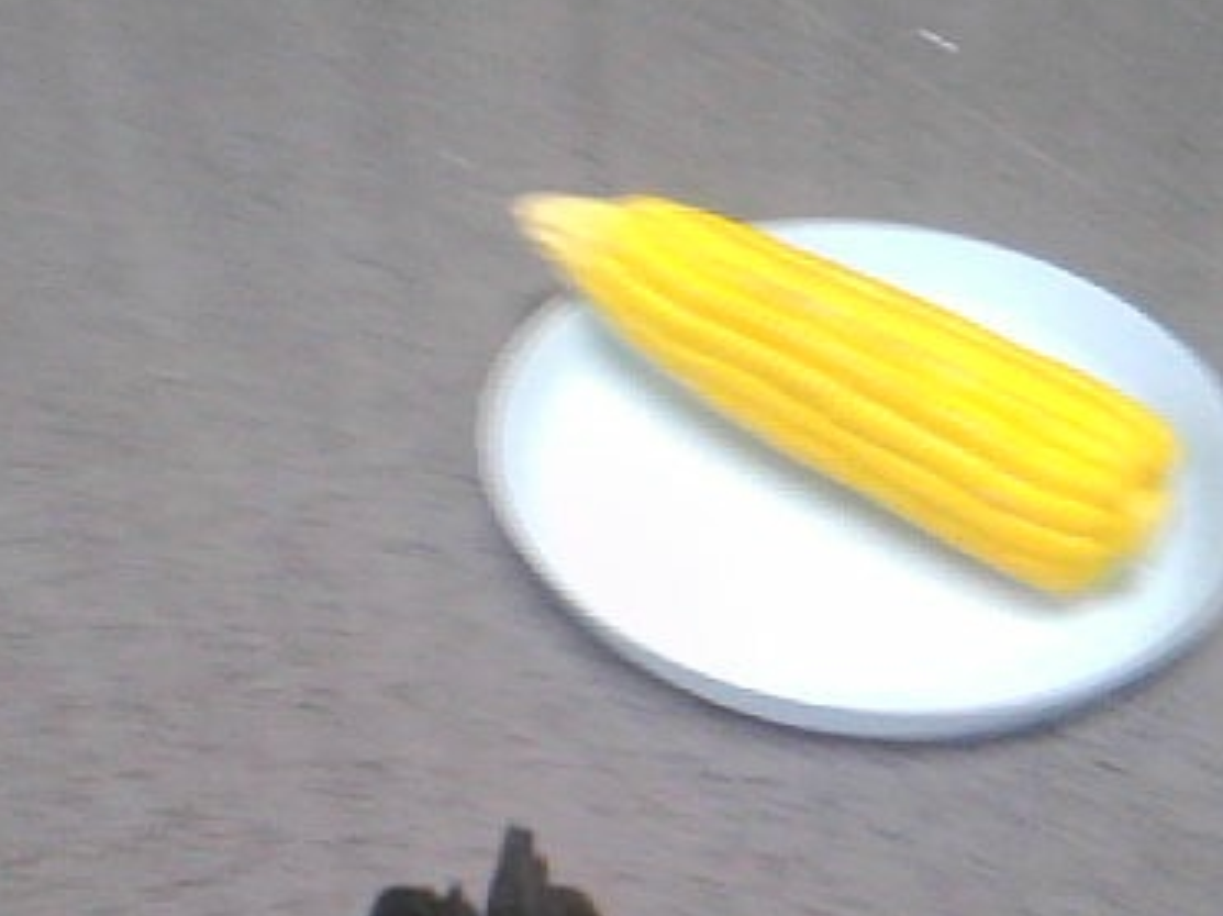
Q1. dist the corn seen at column 960, row 429 to the plate seen at column 733, row 571 in centimetres? Leave out the unit.
A1. 6.2

Q2. What does the corn seen at column 960, row 429 measure across in centimetres? Leave out the unit.
A2. 4.6

